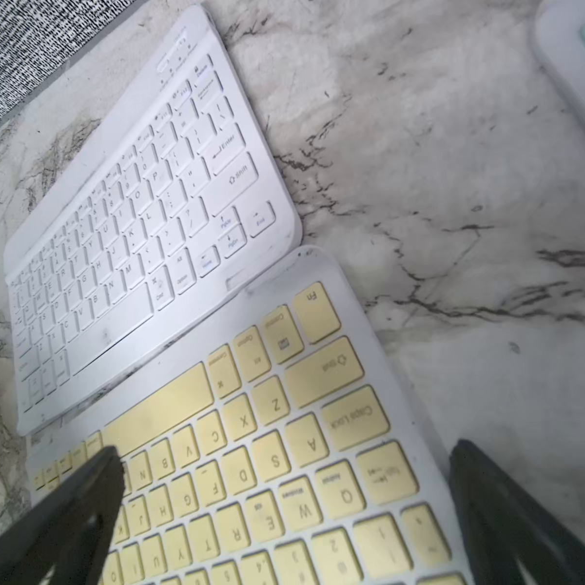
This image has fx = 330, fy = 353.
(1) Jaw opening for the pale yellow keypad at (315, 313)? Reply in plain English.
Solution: roughly 1.4 centimeters
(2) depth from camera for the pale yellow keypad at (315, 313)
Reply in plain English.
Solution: The camera is 12.6 centimeters from the pale yellow keypad at (315, 313).
